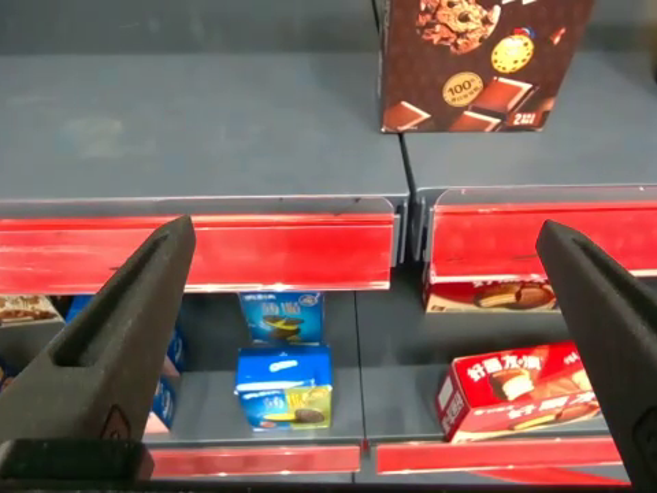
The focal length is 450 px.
Input: Which one's nearer, the brown box at 483,62 or pixel 70,445? Tell me briefly.
Output: Looks like pixel 70,445.
Input: Need to know how much deeper pixel 266,196 is than pixel 598,299. (in cm) Tell me briefly.
Output: Something like 12.4 centimetres.
Input: What is the distance between the camera and pixel 226,247? (in cm) Tell me briefly.
Output: Roughly 22.6 centimetres from the viewpoint.
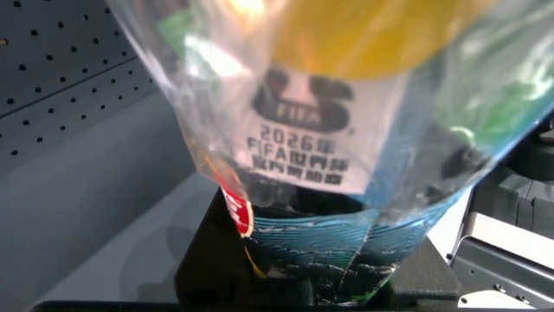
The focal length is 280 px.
Input: Which one's nearer, pixel 447,224 or pixel 113,158? Tell me briefly.
Output: Looks like pixel 113,158.
Input: What is the distance between the camera and pixel 151,195? (in cm) Tell me briefly.
Output: Roughly 28.1 centimetres from the viewpoint.
